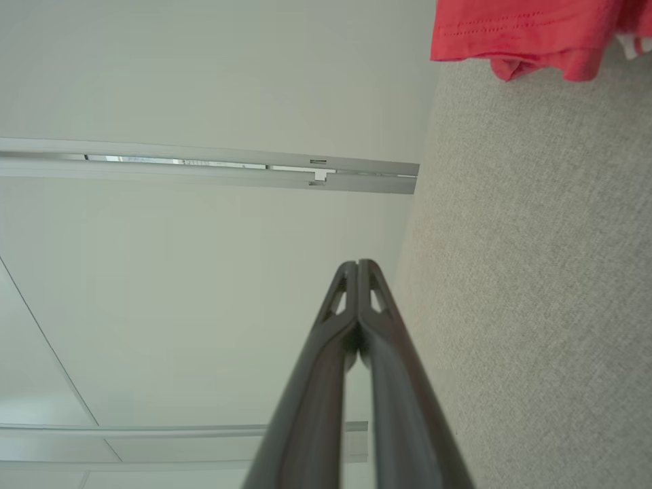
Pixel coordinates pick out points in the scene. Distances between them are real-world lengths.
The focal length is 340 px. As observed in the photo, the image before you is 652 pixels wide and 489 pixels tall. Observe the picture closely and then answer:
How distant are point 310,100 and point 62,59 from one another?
1.505 ft

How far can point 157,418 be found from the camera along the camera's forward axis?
1.228 m

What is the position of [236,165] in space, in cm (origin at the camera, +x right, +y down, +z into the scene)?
(-19.1, -17.1, 73.4)

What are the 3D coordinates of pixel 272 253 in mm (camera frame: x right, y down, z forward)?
(-134, 23, 851)

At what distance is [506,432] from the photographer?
203 millimetres

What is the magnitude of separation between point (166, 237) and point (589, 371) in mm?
844

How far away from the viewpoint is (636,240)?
0.126m

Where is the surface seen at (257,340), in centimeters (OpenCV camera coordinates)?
(-20.3, 29.0, 102.2)

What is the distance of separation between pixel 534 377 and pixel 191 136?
2.354 ft

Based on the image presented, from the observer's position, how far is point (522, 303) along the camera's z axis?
19.1 centimetres

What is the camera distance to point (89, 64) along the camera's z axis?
62.2 cm

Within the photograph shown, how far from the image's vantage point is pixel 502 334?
0.210 m

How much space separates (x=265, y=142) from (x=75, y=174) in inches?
16.15

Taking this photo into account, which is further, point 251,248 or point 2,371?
point 2,371

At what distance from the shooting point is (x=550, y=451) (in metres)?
0.167

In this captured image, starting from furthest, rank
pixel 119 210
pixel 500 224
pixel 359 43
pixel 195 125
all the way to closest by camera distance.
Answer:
pixel 119 210
pixel 195 125
pixel 359 43
pixel 500 224

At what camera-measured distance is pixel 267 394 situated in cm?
117.2

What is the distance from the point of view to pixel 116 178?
0.736 meters

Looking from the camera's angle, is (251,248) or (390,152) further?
(251,248)

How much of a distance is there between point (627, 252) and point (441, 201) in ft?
0.640

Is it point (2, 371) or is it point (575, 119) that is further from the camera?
point (2, 371)

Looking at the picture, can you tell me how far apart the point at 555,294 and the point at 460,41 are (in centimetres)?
14.7

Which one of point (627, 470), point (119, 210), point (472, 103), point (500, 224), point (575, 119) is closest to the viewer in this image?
point (627, 470)
